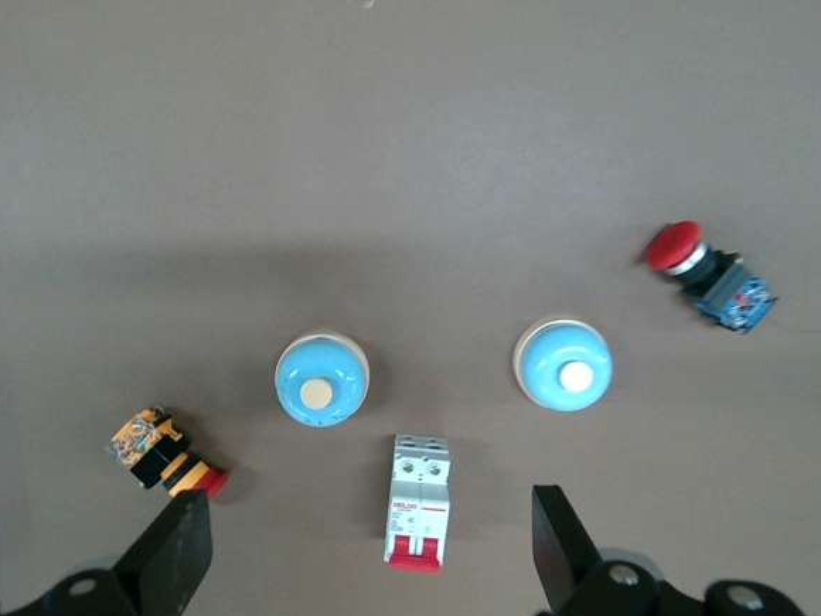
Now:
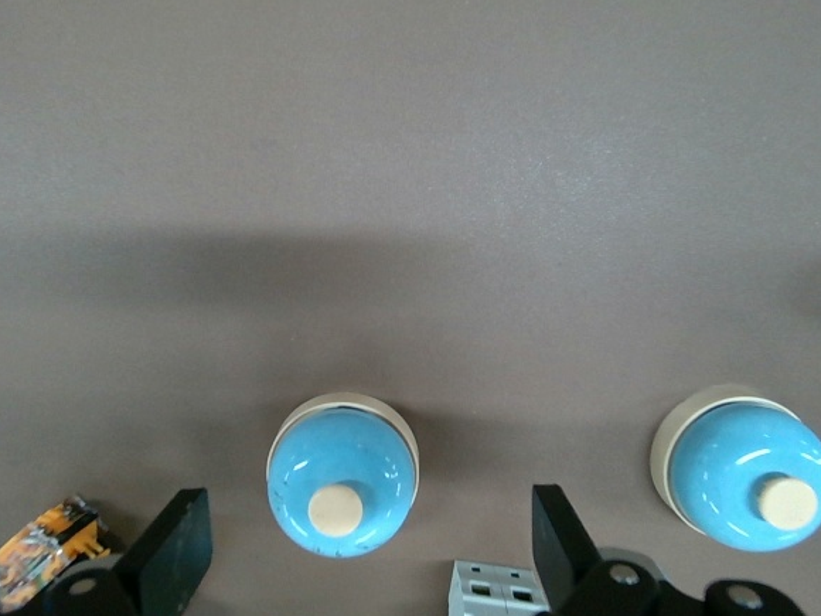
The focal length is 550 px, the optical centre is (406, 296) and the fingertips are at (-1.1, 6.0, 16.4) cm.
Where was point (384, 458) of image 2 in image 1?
[345, 366]
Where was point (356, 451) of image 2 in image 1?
[328, 362]
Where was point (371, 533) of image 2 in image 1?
[339, 409]
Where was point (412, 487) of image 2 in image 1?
[364, 384]
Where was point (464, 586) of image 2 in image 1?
[399, 443]
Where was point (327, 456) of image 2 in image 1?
[311, 365]
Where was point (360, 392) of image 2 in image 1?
[330, 329]
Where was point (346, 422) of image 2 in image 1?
[321, 346]
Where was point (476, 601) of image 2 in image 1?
[404, 448]
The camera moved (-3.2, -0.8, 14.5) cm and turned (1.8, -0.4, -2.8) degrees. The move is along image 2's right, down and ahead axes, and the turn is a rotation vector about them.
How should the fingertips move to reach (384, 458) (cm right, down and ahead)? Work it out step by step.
Same point in image 1: (345, 366)
Lens distortion: small
With the camera's turn undone = (345, 366) rotated by (-1.8, 0.4, 2.8) degrees = (345, 381)
Shift in y = 381 - 458 = -77 px
Pixels from centre = 381 - 296 = 85 px
Depth = (focal length * move down - pixels from centre * move ahead) / shift = (550 * (-0.8) - 85 * 14.5) / (-77) = (-440 - 1232.5) / (-77) = -1672.5 / (-77) = 21.7 cm
Right of the camera = (x - centre x) * depth / focal length = (384 - 406) * 21.7 / 550 = -0.9 cm
Down from the camera = (y - centre y) * depth / focal length = (458 - 296) * 21.7 / 550 = 6.4 cm
From the fingertips = (right, down, depth) - fingertips = (-0.9, 6.4, 21.7) - (-1.1, 6.0, 16.4) = (0.2, 0.4, 5.3) cm
Between the fingers? no
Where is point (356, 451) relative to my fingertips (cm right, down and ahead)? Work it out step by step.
Same point in image 1: (328, 362)
Lens distortion: small
With the camera's turn undone = (328, 362) rotated by (-1.8, 0.4, 2.8) degrees = (328, 376)
Shift in y = 376 - 451 = -75 px
Pixels from centre = 376 - 296 = 80 px
Depth = (focal length * move down - pixels from centre * move ahead) / shift = (550 * (-0.8) - 80 * 14.5) / (-75) = (-440 - 1160) / (-75) = -1600 / (-75) = 21.3 cm
Right of the camera = (x - centre x) * depth / focal length = (356 - 406) * 21.3 / 550 = -1.9 cm
Down from the camera = (y - centre y) * depth / focal length = (451 - 296) * 21.3 / 550 = 6.0 cm
From the fingertips = (right, down, depth) - fingertips = (-1.9, 6.0, 21.3) - (-1.1, 6.0, 16.4) = (-0.8, 0.0, 4.9) cm
Between the fingers? no
